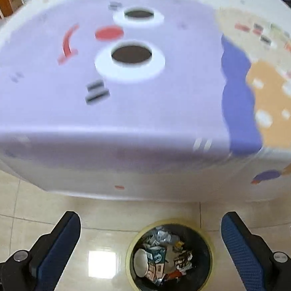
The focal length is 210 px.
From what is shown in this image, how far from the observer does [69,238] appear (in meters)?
0.095

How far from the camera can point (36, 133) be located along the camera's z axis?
14.7 cm

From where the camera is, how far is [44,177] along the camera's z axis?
0.735 feet

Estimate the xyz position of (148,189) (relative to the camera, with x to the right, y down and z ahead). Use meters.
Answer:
(0.003, 0.053, 0.243)

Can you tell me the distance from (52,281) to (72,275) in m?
0.729

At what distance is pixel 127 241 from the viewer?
2.283 feet

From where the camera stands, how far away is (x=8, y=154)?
0.168m

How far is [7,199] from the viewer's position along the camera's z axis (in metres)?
0.739

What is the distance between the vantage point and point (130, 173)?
194 millimetres

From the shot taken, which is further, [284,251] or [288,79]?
[284,251]

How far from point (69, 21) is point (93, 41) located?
0.254 ft

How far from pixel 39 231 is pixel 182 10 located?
0.838m

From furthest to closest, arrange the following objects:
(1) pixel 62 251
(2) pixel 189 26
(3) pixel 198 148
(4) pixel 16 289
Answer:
(2) pixel 189 26 > (3) pixel 198 148 > (1) pixel 62 251 > (4) pixel 16 289

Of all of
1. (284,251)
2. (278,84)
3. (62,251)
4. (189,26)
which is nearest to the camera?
(62,251)

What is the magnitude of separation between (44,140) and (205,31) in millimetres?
221

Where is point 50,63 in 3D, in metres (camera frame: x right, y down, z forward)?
(-0.096, -0.085, 0.183)

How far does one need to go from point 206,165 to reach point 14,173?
8.89 inches

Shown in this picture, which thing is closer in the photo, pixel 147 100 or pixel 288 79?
pixel 147 100

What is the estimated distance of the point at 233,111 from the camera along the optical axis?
0.160 meters

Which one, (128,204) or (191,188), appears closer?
(191,188)

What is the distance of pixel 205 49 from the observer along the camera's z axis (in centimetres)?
20.2

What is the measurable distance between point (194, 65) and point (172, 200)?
7.13 inches

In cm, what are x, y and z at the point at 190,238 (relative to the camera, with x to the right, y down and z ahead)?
(13.9, 28.6, 57.8)
